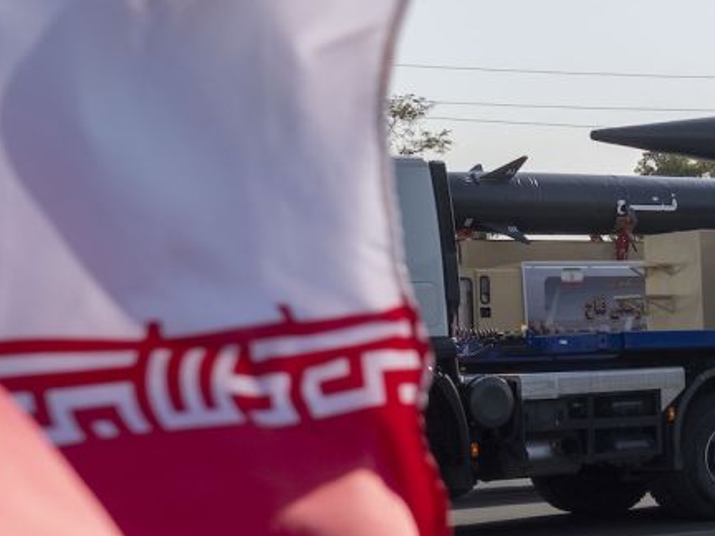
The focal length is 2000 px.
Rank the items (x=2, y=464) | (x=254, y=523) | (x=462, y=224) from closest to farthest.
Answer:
1. (x=2, y=464)
2. (x=254, y=523)
3. (x=462, y=224)

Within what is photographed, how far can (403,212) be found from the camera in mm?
13898

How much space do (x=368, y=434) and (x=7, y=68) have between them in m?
0.66

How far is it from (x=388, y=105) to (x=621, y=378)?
13.2 meters

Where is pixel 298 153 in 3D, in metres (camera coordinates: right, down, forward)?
(-0.08, -0.15, 2.63)

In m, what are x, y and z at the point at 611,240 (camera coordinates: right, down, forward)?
(3.24, -0.35, 25.40)

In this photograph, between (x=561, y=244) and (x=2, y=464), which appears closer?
(x=2, y=464)

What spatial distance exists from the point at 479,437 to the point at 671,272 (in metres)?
4.20

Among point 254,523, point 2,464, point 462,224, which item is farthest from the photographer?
point 462,224

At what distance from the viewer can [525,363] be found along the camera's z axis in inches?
615

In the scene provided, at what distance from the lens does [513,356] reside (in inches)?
614

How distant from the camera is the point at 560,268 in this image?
74.4ft

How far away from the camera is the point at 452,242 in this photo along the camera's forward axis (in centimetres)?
1478

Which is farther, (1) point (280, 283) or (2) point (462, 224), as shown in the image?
(2) point (462, 224)

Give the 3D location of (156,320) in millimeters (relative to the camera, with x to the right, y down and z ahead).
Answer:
(-255, 67, 2602)

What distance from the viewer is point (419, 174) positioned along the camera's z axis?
563 inches

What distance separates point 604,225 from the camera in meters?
25.1

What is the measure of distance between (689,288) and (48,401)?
1631cm

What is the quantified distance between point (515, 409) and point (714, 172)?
55208 millimetres

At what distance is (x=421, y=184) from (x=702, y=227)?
12424mm

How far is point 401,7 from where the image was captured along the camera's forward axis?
2.62 metres

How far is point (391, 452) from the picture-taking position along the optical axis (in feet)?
8.72
